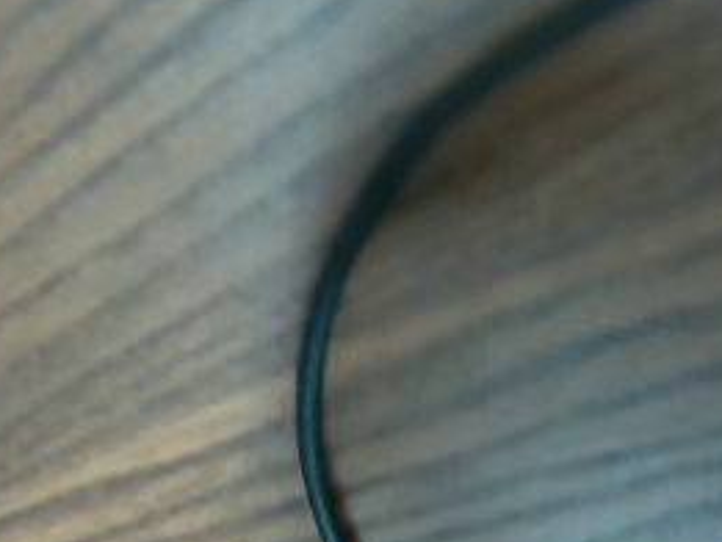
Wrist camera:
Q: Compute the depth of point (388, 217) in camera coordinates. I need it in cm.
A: 13.2
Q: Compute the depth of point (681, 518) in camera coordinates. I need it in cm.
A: 13.6
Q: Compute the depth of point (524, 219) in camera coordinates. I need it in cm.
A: 12.8
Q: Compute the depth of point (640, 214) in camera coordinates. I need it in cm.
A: 12.5
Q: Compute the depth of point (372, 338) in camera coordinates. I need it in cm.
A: 13.8
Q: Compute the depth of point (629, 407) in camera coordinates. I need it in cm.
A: 13.3
